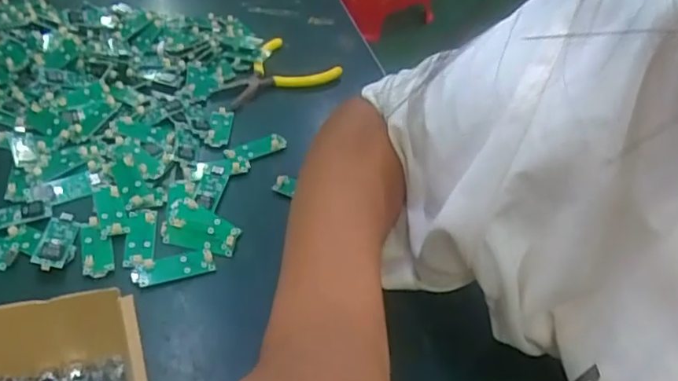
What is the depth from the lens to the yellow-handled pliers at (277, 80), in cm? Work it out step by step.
Edge pixels: (229, 105), (342, 73)
Real span across the line of sight ≈ 11.3 cm
Apparent span = √((342 - 229)² + (105 - 73)²) = 117 px
Focal length ≈ 600 px
Distance from the camera = focal length × real span / apparent span = 600 × 11.3 / 117 = 57.9 cm
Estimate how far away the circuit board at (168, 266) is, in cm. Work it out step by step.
Edge pixels: (130, 278), (213, 259)
Real span across the line of sight ≈ 5.4 cm
Apparent span = √((213 - 130)² + (278 - 259)²) = 85 px
Distance from the camera = focal length × real span / apparent span = 600 × 5.4 / 85 = 38.1 cm
